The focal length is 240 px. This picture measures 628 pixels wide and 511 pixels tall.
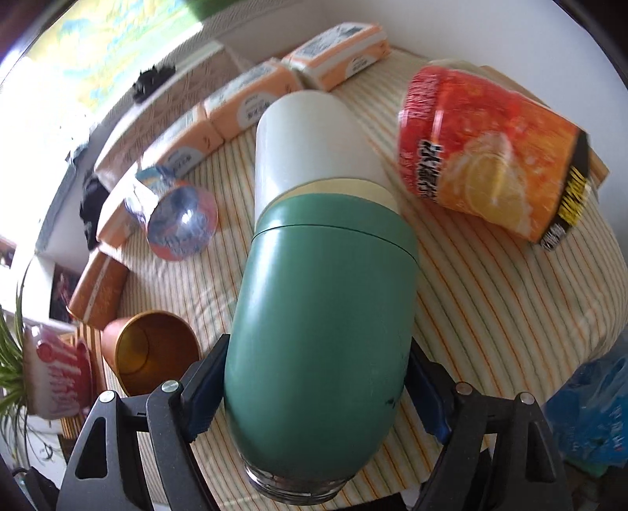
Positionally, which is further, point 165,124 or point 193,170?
point 165,124

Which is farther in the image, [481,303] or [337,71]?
[337,71]

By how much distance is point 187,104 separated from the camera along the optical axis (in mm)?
645

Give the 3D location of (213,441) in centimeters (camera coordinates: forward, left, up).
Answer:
(14.4, 7.9, -13.2)

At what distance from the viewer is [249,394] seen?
0.232 ft

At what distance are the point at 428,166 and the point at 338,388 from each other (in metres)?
0.103

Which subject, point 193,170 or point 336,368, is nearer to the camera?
point 336,368

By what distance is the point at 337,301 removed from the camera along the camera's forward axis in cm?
7.2

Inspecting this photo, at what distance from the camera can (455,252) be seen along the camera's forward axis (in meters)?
0.133

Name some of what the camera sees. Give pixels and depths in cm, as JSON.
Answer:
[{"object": "orange drink can", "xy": [495, 157], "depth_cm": 7.3}]

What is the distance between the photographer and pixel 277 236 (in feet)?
0.272

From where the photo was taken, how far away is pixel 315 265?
0.075 meters

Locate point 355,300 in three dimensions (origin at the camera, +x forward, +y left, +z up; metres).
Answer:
(0.072, -0.012, -0.008)

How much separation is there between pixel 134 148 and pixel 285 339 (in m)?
1.073

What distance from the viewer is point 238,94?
211mm

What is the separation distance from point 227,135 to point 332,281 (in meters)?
0.261

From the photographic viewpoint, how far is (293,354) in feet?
0.225

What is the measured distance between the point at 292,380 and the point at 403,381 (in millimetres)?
45
